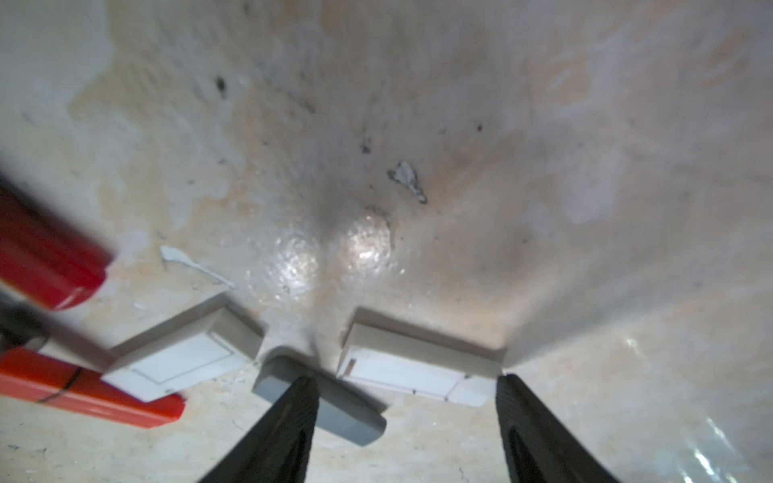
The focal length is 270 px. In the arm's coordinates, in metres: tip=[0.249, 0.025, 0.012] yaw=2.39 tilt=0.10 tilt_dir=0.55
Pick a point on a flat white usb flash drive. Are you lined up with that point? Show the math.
Flat white usb flash drive: pixel (414, 370)
Going straight down, the gripper lands at: (395, 387)
Offset right in the image ≈ 0.007 m
Offset up in the image ≈ 0.010 m
Image right, in the arm's axes = (cos(yaw), sin(yaw)) = (cos(2.39), sin(2.39)) = (-0.731, 0.683)
Image up, in the arm's axes = (-sin(yaw), cos(yaw)) = (-0.683, -0.731)
Move = offset right × image right + offset up × image up = 0.007 × (-0.731, 0.683) + 0.010 × (-0.683, -0.731) = (-0.012, -0.003) m
New position = tip + move = (0.249, 0.025) + (-0.012, -0.003) = (0.237, 0.022) m
Length of the move = √((-0.012)² + (-0.003)²) = 0.012 m
Lined up (within 0.02 m)? 0.012 < 0.02, so yes
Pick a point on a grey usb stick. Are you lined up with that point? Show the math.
Grey usb stick: pixel (355, 417)
Going straight down, the gripper lands at: (395, 387)
Offset right in the image ≈ -0.016 m
Offset up in the image ≈ -0.020 m
Image right, in the arm's axes = (cos(yaw), sin(yaw)) = (cos(2.39), sin(2.39)) = (-0.731, 0.683)
Image up, in the arm's axes = (-sin(yaw), cos(yaw)) = (-0.683, -0.731)
Move = offset right × image right + offset up × image up = -0.016 × (-0.731, 0.683) + (-0.020) × (-0.683, -0.731) = (0.025, 0.004) m
New position = tip + move = (0.249, 0.025) + (0.025, 0.004) = (0.274, 0.029) m
Length of the move = √(0.025² + 0.004²) = 0.025 m
Lined up (within 0.02 m)? 0.025 ≥ 0.02, so no
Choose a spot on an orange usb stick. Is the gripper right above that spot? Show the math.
Orange usb stick: pixel (83, 386)
Going straight down, the gripper lands at: (395, 387)
Offset right in the image ≈ -0.105 m
Offset up in the image ≈ 0.004 m
Image right, in the arm's axes = (cos(yaw), sin(yaw)) = (cos(2.39), sin(2.39)) = (-0.731, 0.683)
Image up, in the arm's axes = (-sin(yaw), cos(yaw)) = (-0.683, -0.731)
Move = offset right × image right + offset up × image up = -0.105 × (-0.731, 0.683) + 0.004 × (-0.683, -0.731) = (0.074, -0.075) m
New position = tip + move = (0.249, 0.025) + (0.074, -0.075) = (0.323, -0.050) m
Length of the move = √(0.074² + (-0.075)²) = 0.105 m
Lined up (within 0.02 m)? 0.105 ≥ 0.02, so no
